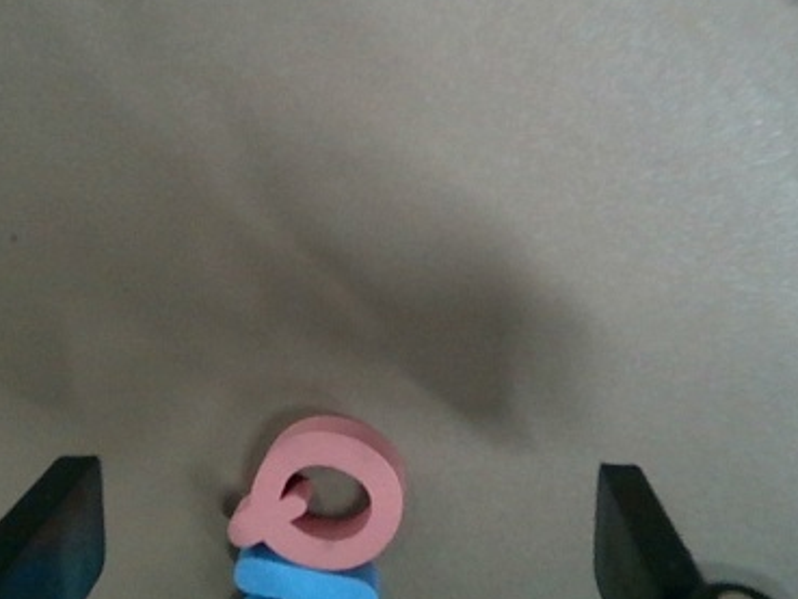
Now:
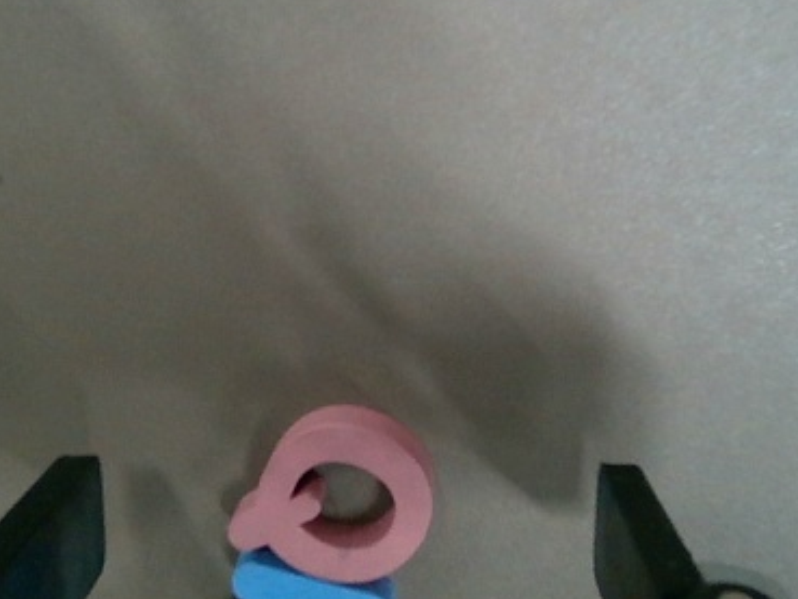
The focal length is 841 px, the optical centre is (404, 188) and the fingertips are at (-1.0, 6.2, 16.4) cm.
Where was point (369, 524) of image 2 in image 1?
[350, 518]
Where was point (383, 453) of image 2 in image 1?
[359, 456]
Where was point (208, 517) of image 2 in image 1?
[206, 510]
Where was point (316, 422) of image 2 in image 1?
[299, 432]
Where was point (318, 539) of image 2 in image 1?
[307, 533]
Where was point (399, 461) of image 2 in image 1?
[372, 462]
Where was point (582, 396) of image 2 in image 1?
[529, 372]
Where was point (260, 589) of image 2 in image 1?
[259, 580]
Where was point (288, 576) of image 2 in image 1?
[283, 567]
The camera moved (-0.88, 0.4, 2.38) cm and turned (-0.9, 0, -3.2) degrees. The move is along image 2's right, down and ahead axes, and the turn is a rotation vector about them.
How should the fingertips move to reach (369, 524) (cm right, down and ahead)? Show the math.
In image 1: (350, 518)
Lens distortion: small
Without the rotation = (350, 518) rotated by (0.9, 0, 3.2) degrees = (332, 499)
Parallax in x = 332 - 369 = -37 px
Pixels from centre = 332 - 404 = -72 px
Depth = (focal length * move right - pixels from centre * move ahead) / parallax = (841 * (-0.88) - (-72) * 2.38) / (-37) = (-740.08 - (-171.36)) / (-37) = -568.72 / (-37) = 15.4 cm
Right of the camera = (x - centre x) * depth / focal length = (369 - 404) * 15.4 / 841 = -0.6 cm
Down from the camera = (y - centre y) * depth / focal length = (524 - 188) * 15.4 / 841 = 6.2 cm
Offset = (right, down, depth) - fingertips = (-0.6, 6.2, 15.4) - (-1.0, 6.2, 16.4) = (0.4, 0.0, -1.0) cm
Is that point where the fingertips would close? yes
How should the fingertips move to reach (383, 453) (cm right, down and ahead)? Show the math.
In image 1: (359, 456)
Lens distortion: small
Without the rotation = (359, 456) rotated by (0.9, 0, 3.2) degrees = (345, 439)
Parallax in x = 345 - 383 = -38 px
Pixels from centre = 345 - 404 = -59 px
Depth = (focal length * move right - pixels from centre * move ahead) / parallax = (841 * (-0.88) - (-59) * 2.38) / (-38) = (-740.08 - (-140.42)) / (-38) = -599.66 / (-38) = 15.8 cm
Right of the camera = (x - centre x) * depth / focal length = (383 - 404) * 15.8 / 841 = -0.4 cm
Down from the camera = (y - centre y) * depth / focal length = (453 - 188) * 15.8 / 841 = 5.0 cm
Offset = (right, down, depth) - fingertips = (-0.4, 5.0, 15.8) - (-1.0, 6.2, 16.4) = (0.6, -1.2, -0.6) cm
Is that point where the fingertips would close? maybe
